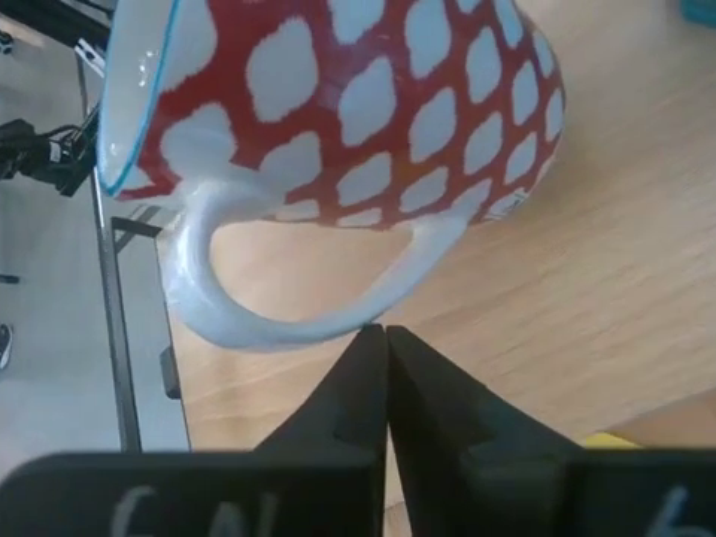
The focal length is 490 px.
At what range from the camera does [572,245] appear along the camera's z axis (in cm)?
15.7

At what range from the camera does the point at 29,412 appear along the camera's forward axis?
2.170 m

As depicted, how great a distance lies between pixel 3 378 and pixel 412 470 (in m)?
2.988

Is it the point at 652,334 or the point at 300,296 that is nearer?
the point at 652,334

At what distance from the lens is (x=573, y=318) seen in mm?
152

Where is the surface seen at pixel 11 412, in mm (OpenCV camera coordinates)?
(-1670, 693, 2283)

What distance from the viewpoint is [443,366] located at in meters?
0.082

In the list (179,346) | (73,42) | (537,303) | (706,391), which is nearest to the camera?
(706,391)

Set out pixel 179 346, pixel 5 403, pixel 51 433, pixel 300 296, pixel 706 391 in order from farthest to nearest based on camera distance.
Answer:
pixel 5 403, pixel 51 433, pixel 179 346, pixel 300 296, pixel 706 391

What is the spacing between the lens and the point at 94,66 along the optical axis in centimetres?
53.7

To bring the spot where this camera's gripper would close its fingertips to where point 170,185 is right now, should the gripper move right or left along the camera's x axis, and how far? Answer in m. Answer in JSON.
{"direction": "left", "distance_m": 0.041}

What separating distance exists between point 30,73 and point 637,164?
3.379 meters

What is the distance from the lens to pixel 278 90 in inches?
2.95

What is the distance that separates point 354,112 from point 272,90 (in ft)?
0.049

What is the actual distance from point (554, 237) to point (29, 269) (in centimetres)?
292.8

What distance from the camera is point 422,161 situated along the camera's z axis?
0.315 feet

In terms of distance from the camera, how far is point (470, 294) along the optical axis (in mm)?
175

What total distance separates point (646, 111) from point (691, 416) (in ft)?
0.300

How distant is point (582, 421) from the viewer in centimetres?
14.5

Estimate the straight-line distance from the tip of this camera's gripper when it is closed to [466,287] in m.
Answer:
0.075

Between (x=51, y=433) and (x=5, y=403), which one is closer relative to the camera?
(x=51, y=433)

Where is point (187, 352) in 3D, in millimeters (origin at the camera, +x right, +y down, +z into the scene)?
(-97, 48, 273)

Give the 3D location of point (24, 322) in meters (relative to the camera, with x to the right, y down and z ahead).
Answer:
(-1.676, 0.274, 2.389)

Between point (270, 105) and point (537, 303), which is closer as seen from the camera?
point (270, 105)

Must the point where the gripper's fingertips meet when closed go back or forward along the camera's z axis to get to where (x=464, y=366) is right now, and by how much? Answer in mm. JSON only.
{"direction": "forward", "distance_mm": 61}

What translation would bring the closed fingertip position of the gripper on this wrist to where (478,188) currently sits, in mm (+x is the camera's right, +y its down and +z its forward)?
(19, -37, 3)

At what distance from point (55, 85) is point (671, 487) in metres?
3.032
